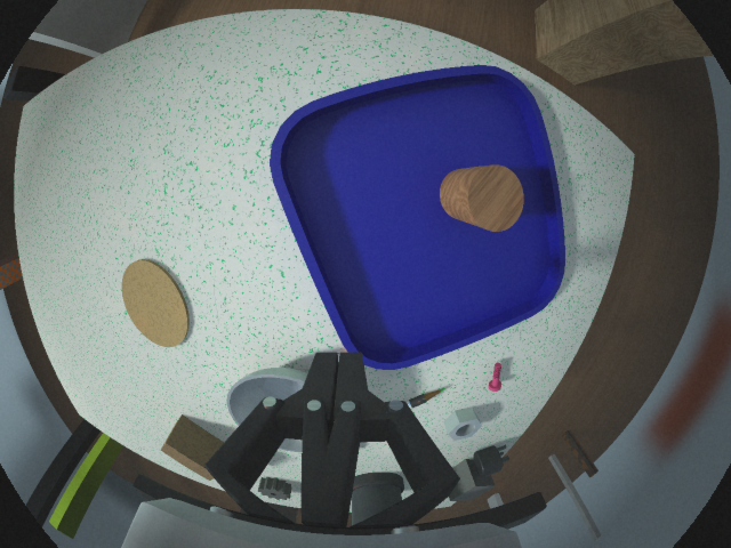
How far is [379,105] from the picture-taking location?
15.5 cm

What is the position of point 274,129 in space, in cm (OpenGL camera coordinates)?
(-6.6, 10.6, -15.9)

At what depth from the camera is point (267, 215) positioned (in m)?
0.18

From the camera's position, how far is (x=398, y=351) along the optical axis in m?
0.22

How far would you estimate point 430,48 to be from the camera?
5.53 inches

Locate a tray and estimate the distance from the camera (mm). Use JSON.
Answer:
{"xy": [399, 220], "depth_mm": 183}

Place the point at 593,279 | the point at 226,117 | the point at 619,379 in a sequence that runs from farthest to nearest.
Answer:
the point at 619,379 > the point at 593,279 > the point at 226,117

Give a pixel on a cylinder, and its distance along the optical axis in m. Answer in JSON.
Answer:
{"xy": [483, 196], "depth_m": 0.131}

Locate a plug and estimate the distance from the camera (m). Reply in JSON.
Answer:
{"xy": [489, 460], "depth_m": 0.271}

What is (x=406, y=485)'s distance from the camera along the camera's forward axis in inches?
12.88

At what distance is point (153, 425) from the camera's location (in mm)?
267

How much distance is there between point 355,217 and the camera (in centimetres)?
18.1

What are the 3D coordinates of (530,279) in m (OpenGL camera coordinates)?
(0.155, -0.005, -0.205)

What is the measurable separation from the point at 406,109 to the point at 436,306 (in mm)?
158

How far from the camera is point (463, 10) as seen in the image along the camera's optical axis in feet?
1.84

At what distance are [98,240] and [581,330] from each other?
58.4 cm

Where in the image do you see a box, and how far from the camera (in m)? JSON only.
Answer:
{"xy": [191, 445], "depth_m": 0.227}

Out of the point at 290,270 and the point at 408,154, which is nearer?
the point at 408,154

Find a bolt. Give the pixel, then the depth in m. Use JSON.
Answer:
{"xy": [495, 380], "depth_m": 0.235}

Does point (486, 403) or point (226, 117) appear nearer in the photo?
point (226, 117)

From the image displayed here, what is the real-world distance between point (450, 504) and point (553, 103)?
71.6 centimetres

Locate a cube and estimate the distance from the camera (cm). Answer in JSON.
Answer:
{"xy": [470, 482], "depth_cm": 26.9}

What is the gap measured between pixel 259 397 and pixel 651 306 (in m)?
2.57
